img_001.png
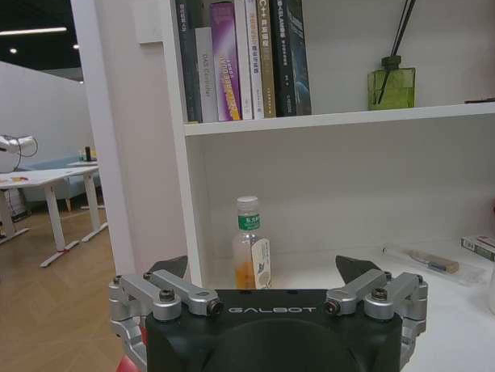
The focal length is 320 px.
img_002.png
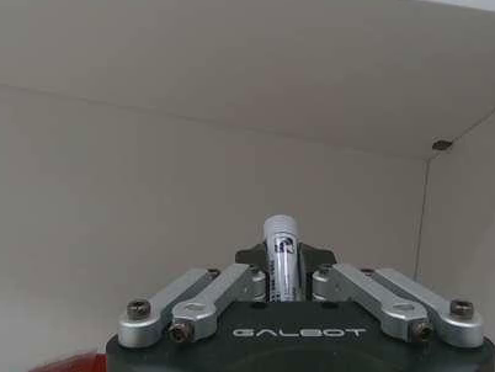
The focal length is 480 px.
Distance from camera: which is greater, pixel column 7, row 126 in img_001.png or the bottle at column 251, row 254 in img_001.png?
pixel column 7, row 126 in img_001.png
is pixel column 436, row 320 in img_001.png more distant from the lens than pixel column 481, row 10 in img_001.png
no
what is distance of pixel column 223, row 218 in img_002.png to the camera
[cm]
42.3
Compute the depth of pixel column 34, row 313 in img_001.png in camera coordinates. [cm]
202.9
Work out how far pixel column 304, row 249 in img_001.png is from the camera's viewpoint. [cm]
82.1
